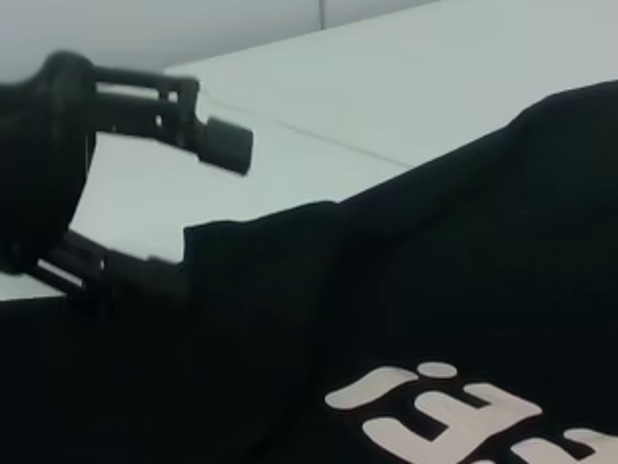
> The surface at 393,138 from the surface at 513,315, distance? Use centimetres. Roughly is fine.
23 centimeters
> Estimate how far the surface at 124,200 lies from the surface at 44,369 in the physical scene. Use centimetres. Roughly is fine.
20 centimeters
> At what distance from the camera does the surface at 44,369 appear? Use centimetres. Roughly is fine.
43 centimeters
